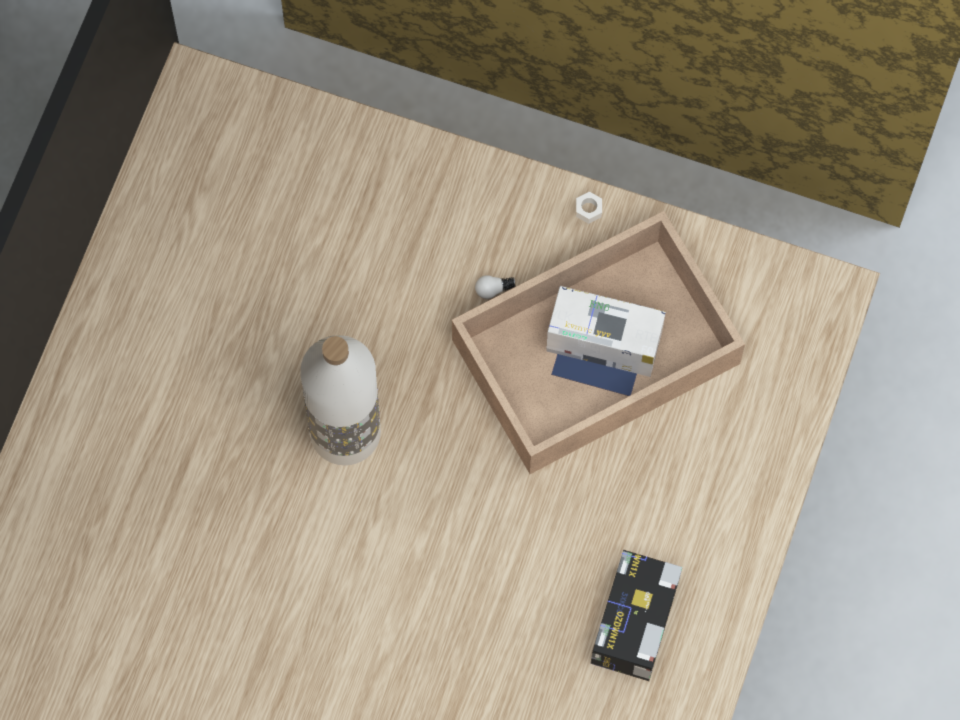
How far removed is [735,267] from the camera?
13.039 ft

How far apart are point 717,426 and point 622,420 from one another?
0.397 feet

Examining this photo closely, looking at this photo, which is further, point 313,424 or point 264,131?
point 264,131

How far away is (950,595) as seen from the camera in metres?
4.537

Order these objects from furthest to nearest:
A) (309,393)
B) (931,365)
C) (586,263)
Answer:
(931,365)
(586,263)
(309,393)

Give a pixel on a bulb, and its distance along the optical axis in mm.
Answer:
(493, 286), 3937 mm

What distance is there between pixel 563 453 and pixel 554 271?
22.5 centimetres

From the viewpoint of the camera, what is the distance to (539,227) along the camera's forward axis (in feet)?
13.094

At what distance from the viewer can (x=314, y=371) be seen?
3650 mm

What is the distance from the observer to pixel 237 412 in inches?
153.91

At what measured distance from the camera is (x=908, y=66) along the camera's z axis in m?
4.219

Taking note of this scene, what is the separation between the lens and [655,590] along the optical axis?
3.769 metres

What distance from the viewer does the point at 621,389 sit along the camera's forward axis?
3915 mm

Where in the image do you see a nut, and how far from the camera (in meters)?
(588,199), 3.991 meters

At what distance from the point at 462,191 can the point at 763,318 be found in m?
0.414

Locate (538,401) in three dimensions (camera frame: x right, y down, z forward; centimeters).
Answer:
(7.3, 5.1, 391.2)

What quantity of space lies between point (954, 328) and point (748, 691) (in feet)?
2.086

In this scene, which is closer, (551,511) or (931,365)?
(551,511)

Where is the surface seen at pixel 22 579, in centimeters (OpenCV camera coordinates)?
(-55.7, 26.7, 383.8)
